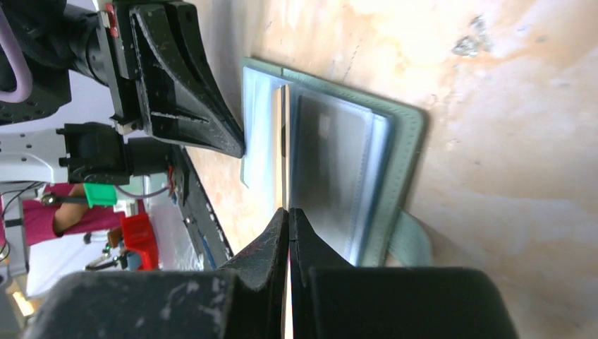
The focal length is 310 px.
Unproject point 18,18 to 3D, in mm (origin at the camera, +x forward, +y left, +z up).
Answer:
(215, 199, 108)

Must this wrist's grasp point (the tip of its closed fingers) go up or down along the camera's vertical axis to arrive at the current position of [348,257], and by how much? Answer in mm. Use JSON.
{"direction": "down", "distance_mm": 22}

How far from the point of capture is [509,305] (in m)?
0.097

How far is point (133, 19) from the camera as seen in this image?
20.2 centimetres

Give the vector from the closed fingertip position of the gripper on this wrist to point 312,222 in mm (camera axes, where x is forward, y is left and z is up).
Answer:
(30, -11, -9)

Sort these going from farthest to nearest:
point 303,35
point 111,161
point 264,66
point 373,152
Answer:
point 111,161 > point 264,66 > point 303,35 > point 373,152

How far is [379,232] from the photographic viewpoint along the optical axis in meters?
0.135

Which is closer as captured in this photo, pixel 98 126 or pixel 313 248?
pixel 313 248

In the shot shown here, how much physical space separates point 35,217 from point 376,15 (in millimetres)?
1641

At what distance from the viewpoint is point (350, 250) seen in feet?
0.491

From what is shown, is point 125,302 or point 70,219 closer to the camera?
point 125,302

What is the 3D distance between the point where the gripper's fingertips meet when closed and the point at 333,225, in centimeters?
2.6

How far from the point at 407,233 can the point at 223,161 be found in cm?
22.9

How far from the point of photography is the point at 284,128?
165 mm

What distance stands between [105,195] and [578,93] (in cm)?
118.8

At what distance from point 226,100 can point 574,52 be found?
0.826 feet

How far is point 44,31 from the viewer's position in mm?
227

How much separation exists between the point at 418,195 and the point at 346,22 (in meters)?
0.085

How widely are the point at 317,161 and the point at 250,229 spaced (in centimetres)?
13.7

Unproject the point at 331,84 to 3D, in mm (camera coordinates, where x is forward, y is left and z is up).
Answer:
(153, -16, 44)

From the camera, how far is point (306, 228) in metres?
0.113

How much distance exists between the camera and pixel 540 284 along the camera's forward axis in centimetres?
8.9

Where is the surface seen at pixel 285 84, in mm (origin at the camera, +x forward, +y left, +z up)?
(162, 7, 46)

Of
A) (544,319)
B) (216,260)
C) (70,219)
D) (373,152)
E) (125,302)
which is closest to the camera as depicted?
(125,302)

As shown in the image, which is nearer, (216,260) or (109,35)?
(109,35)

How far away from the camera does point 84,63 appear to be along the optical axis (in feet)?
0.802

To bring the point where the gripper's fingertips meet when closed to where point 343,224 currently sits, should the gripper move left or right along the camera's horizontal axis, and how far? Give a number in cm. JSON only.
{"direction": "right", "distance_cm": 2.6}
